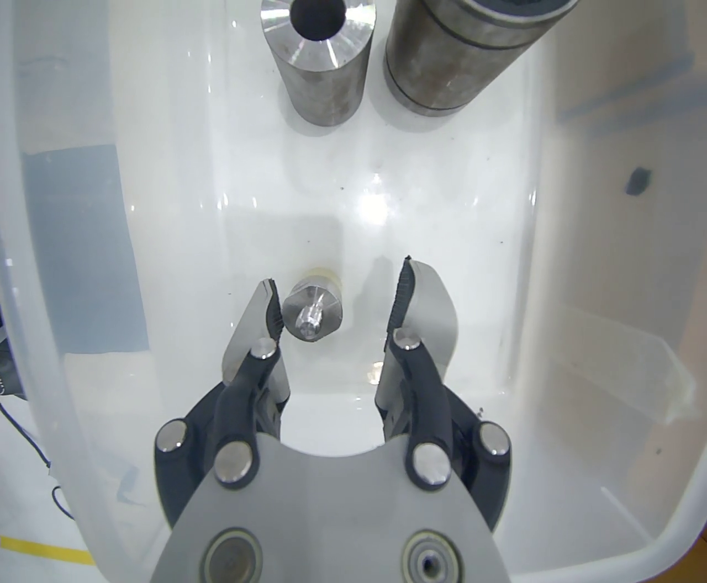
[INFO] estimated depth of the bored cylinder at 317,61: 8.4 cm
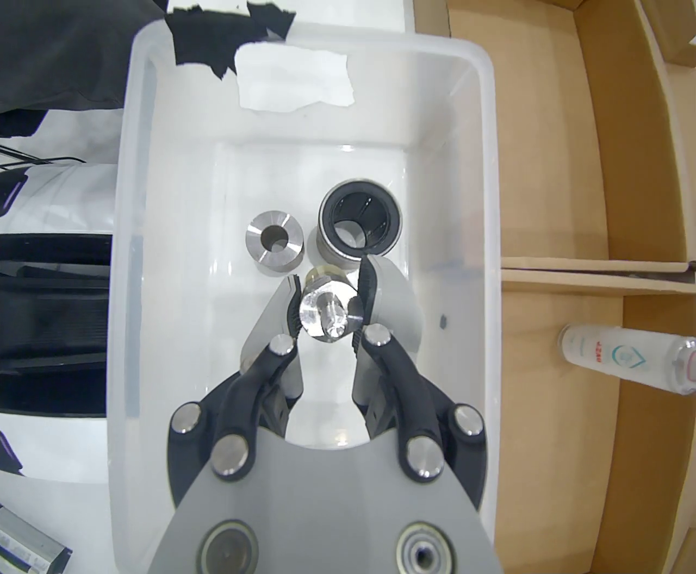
[INFO] estimated depth of the silver bushing at 273,241: 18.3 cm
